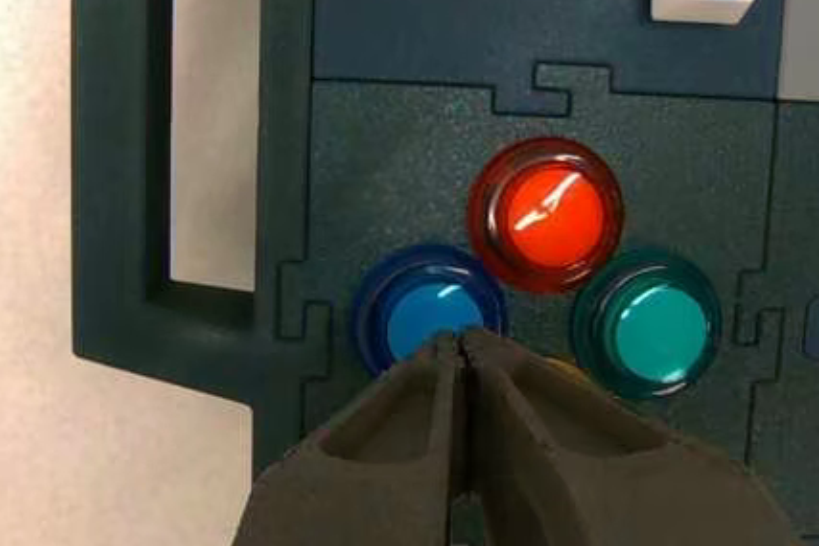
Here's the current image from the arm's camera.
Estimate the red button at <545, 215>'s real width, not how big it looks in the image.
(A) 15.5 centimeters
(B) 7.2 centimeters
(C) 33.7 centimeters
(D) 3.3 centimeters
D
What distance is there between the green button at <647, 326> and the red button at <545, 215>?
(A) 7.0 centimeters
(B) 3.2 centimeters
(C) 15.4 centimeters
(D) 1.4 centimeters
B
